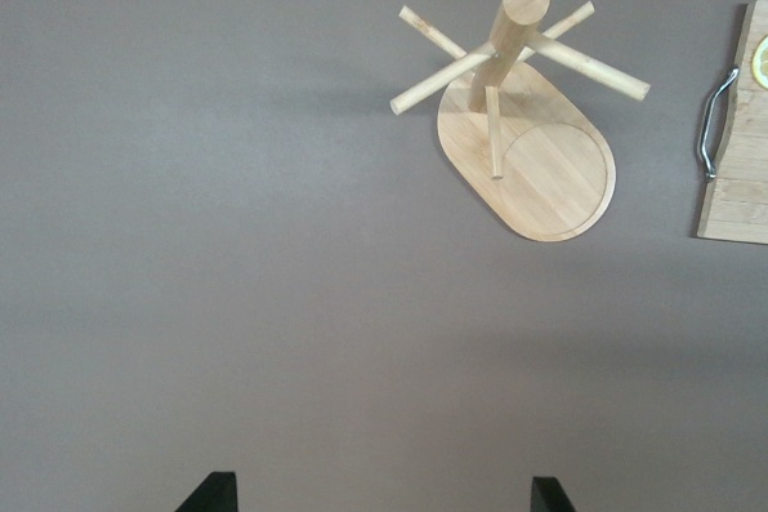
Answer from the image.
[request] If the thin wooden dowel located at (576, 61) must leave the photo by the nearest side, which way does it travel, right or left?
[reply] right
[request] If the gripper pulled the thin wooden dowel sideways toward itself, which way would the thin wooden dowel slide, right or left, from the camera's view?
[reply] left
